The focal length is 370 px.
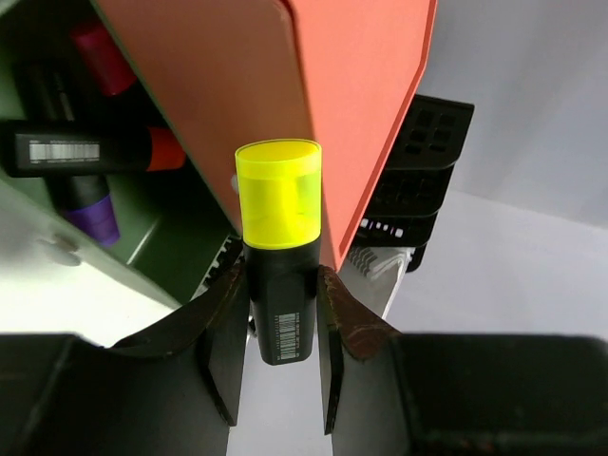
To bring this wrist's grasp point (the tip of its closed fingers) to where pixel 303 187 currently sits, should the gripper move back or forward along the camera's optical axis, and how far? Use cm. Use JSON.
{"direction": "back", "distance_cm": 3.3}

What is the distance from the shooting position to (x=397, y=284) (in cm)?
45.7

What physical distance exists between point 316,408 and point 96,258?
27.21 inches

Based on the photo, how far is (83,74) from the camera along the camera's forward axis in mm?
192

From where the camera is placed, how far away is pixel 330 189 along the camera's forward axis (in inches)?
6.64

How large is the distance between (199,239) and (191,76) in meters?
0.160

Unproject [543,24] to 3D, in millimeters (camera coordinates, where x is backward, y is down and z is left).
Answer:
(-366, -206, -245)

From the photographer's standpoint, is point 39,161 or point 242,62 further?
point 39,161

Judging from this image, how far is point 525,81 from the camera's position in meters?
0.444

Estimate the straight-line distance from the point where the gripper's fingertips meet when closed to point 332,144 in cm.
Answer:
5.6

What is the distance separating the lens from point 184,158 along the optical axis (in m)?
0.250

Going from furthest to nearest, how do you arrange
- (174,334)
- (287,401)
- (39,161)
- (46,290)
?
(287,401)
(46,290)
(39,161)
(174,334)

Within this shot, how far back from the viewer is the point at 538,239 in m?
0.741

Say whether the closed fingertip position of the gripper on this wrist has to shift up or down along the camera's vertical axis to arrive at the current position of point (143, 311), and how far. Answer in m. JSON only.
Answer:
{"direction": "down", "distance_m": 0.076}

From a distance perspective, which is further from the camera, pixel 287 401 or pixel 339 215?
pixel 287 401

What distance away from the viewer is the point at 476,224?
30.53 inches

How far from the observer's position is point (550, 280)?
71.7 centimetres

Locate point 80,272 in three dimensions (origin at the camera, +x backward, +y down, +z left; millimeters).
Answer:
(-330, 36, 194)

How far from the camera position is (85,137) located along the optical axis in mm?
182

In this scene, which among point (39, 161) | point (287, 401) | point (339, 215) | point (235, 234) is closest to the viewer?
point (39, 161)

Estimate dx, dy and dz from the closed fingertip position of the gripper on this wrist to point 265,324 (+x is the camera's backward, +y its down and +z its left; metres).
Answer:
(-0.001, 0.021, 0.007)

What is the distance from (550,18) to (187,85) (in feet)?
1.289

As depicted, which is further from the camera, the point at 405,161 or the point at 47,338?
the point at 405,161

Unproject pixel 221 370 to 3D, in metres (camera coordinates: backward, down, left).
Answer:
(-0.084, 0.031, 0.017)

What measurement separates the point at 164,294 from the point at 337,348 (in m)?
0.159

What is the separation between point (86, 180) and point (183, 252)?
0.294 ft

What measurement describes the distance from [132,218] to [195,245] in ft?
0.158
